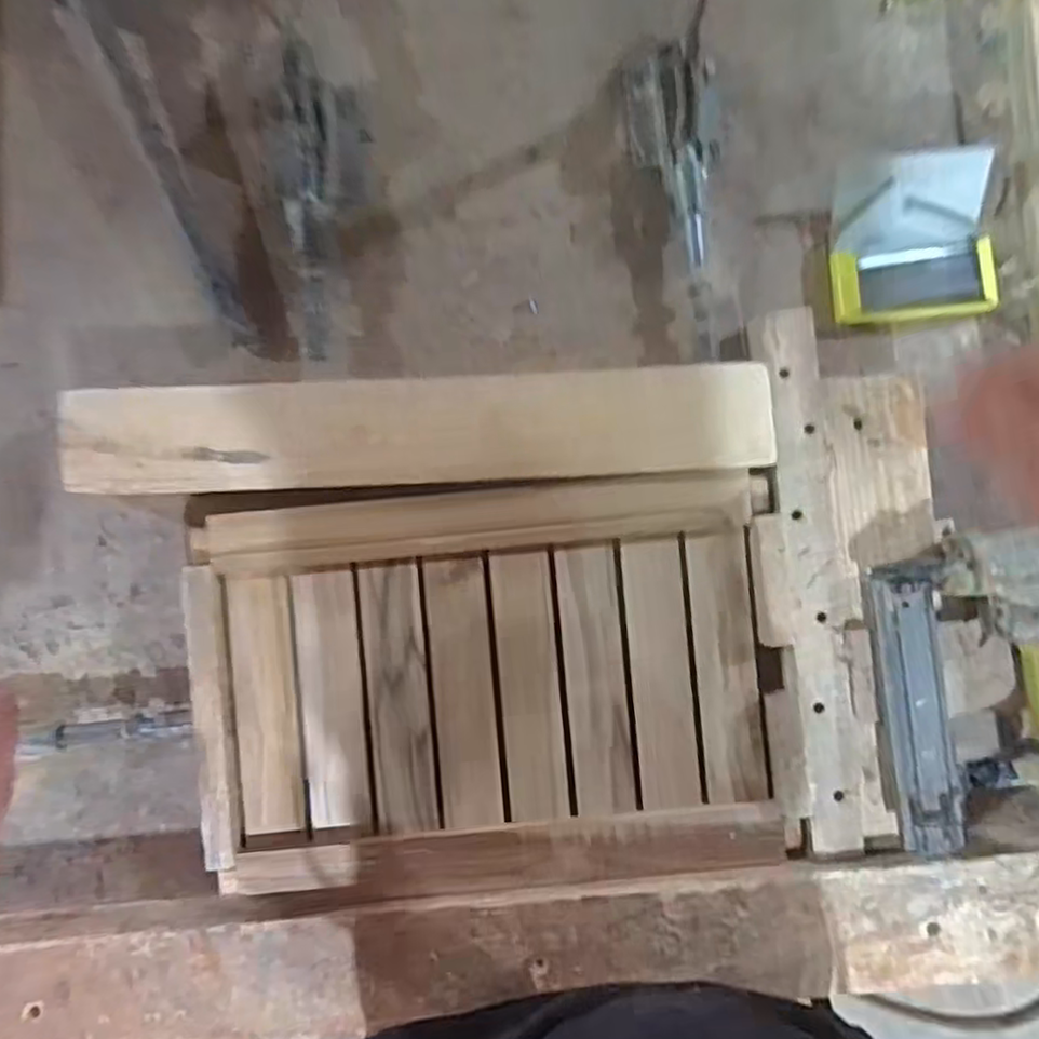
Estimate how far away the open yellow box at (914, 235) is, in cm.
57.6
